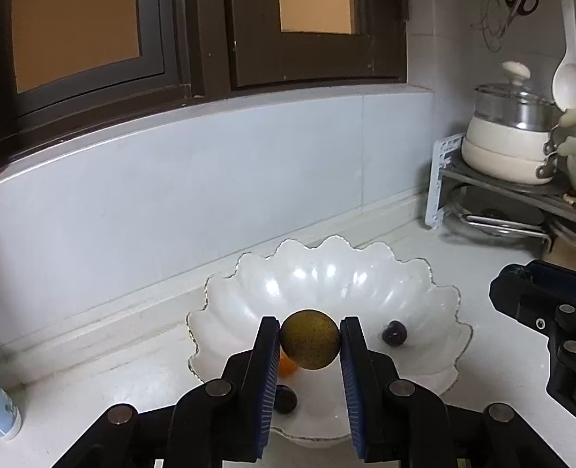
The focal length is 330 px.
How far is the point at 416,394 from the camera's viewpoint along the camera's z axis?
0.222ft

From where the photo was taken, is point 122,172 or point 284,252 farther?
point 284,252

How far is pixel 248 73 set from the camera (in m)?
0.41

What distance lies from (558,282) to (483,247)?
0.45 meters

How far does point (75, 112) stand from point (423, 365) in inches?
21.07

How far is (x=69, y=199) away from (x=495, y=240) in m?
0.66

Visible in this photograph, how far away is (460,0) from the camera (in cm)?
45.6

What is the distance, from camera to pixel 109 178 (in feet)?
1.02

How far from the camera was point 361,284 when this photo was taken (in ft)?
1.35

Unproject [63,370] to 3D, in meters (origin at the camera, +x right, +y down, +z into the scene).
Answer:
(-0.300, 0.176, 0.334)

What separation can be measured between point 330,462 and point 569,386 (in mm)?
242

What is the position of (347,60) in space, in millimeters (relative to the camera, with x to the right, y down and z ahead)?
(94, -289, 486)

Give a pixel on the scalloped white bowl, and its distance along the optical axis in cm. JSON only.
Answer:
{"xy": [426, 301], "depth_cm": 34.8}

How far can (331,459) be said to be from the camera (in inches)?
9.47

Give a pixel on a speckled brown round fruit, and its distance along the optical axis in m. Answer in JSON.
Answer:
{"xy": [309, 338], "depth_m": 0.109}

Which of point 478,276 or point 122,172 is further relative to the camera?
point 478,276

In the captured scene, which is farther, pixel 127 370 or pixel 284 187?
pixel 284 187

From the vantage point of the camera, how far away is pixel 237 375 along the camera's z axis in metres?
0.08

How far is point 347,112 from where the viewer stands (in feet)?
1.47
